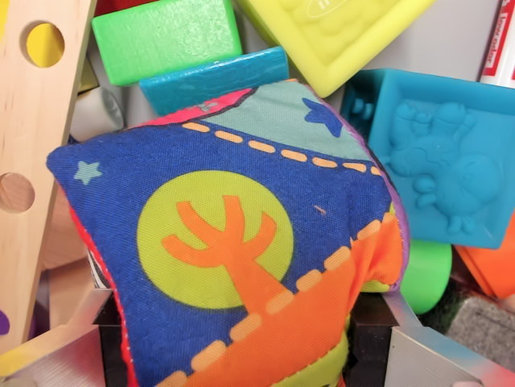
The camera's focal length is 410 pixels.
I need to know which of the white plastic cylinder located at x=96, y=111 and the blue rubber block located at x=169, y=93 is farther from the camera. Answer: the white plastic cylinder
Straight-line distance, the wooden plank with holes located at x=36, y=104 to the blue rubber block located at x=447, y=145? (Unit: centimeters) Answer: about 13.6cm
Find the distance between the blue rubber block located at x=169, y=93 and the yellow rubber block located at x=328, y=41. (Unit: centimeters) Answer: about 5.2cm
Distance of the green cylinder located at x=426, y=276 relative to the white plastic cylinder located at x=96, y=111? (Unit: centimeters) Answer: about 14.7cm
